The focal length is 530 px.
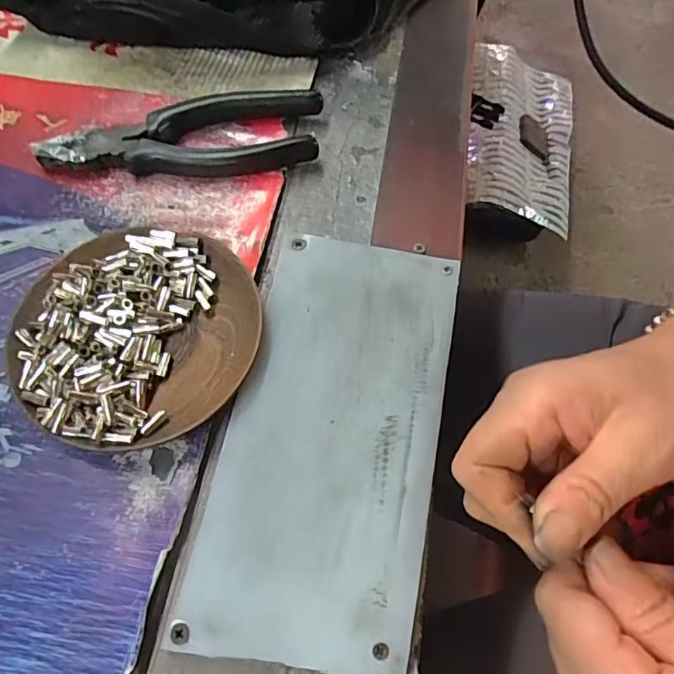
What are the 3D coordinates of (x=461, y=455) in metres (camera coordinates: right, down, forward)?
(0.049, 0.047, 0.211)

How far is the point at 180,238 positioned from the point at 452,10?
0.894ft

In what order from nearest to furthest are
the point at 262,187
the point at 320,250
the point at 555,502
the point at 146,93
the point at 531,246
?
the point at 555,502 < the point at 320,250 < the point at 262,187 < the point at 146,93 < the point at 531,246

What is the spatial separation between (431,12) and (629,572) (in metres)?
0.374

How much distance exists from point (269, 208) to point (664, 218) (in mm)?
1125

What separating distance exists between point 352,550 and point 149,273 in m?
0.163

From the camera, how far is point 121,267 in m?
0.265

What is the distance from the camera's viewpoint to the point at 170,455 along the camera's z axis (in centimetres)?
24.0

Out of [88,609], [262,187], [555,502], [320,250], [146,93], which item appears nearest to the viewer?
[555,502]

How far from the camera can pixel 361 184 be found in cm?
32.0

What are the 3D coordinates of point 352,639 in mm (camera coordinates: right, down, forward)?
(6, 117, 202)

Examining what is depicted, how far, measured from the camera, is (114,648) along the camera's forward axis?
0.665ft

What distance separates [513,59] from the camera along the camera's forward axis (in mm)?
1155

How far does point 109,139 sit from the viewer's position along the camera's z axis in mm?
313

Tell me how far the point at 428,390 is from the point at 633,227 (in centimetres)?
108.4

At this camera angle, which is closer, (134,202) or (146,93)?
(134,202)

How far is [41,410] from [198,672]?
0.415ft

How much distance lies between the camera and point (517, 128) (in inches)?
42.83

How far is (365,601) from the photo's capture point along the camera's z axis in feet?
0.683

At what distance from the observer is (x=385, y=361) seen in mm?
257

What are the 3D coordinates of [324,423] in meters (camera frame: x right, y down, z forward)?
(-0.006, 0.040, 0.242)

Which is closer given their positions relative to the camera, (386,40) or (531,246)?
(386,40)

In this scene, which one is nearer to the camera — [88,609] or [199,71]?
[88,609]
